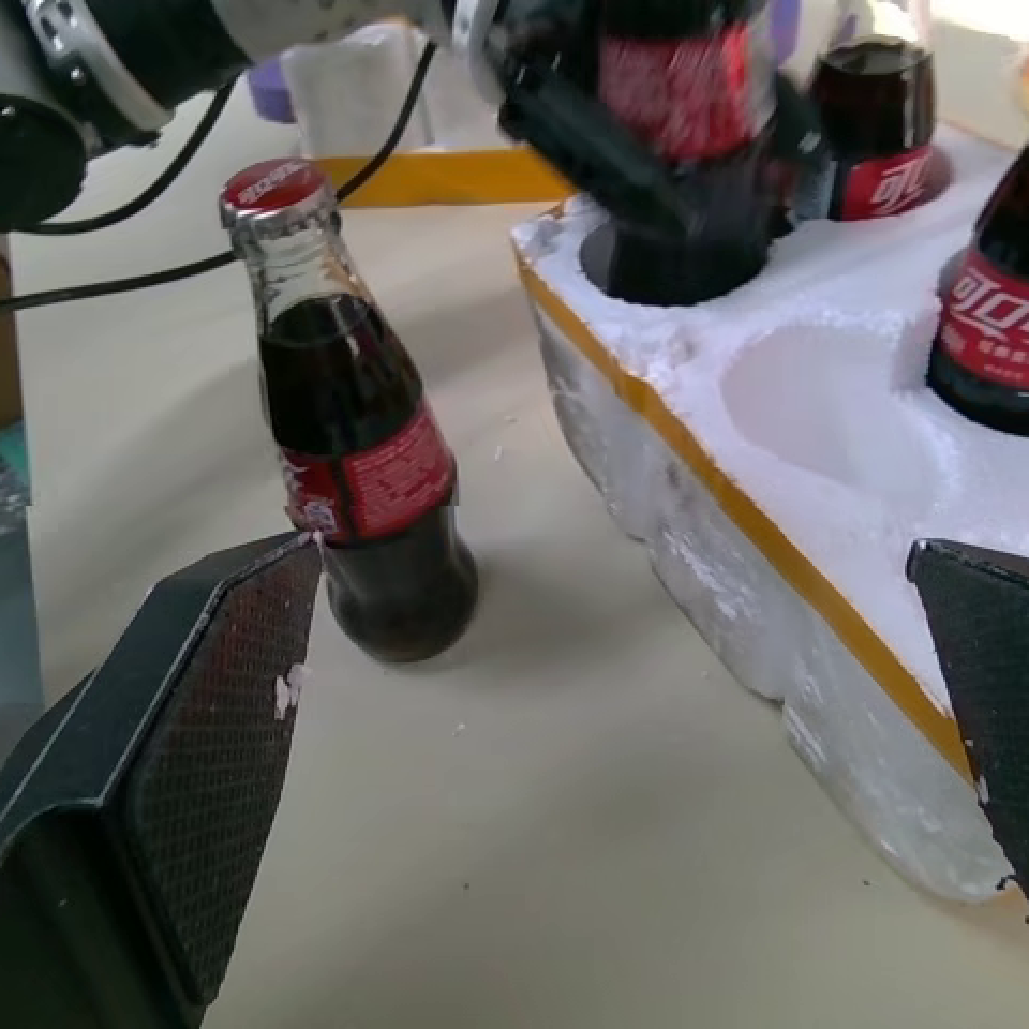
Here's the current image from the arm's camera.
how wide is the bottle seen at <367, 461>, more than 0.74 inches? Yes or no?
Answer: Yes
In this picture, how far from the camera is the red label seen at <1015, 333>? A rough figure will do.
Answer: 9 inches
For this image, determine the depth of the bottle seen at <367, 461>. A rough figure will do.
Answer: 10 inches
